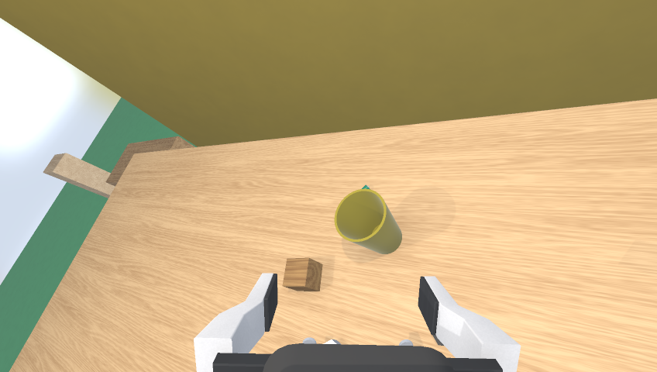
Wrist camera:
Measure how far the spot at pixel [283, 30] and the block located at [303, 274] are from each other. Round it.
roughly 18 inches
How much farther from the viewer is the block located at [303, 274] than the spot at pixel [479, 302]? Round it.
roughly 3 inches
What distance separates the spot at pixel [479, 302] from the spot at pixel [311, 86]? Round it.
roughly 22 inches
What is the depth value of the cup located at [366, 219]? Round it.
roughly 16 inches
